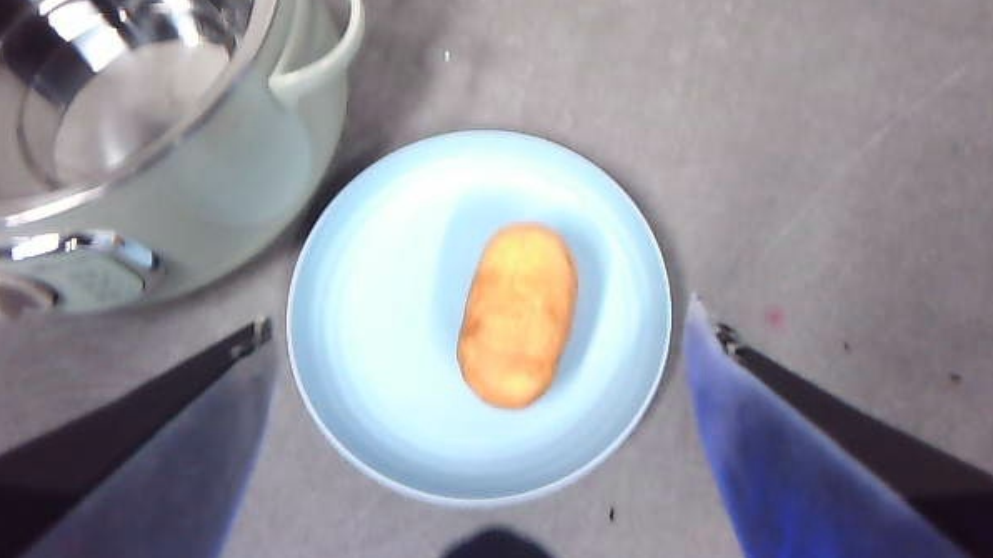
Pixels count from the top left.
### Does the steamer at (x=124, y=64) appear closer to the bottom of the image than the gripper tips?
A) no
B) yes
A

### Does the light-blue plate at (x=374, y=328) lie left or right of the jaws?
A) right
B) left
B

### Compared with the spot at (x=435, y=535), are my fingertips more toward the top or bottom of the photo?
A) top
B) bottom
A

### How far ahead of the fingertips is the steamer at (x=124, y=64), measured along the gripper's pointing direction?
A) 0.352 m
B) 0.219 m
A

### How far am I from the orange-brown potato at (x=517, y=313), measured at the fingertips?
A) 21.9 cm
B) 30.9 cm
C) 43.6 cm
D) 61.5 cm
A

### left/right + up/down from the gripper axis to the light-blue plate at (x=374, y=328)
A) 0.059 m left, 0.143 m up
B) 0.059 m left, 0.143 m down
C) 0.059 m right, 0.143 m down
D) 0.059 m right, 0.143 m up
B

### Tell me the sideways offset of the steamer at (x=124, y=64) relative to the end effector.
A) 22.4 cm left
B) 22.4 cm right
A

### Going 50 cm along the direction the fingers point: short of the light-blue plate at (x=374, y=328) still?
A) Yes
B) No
B

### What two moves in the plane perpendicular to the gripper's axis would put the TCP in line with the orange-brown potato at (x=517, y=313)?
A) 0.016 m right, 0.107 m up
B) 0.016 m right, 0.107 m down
B

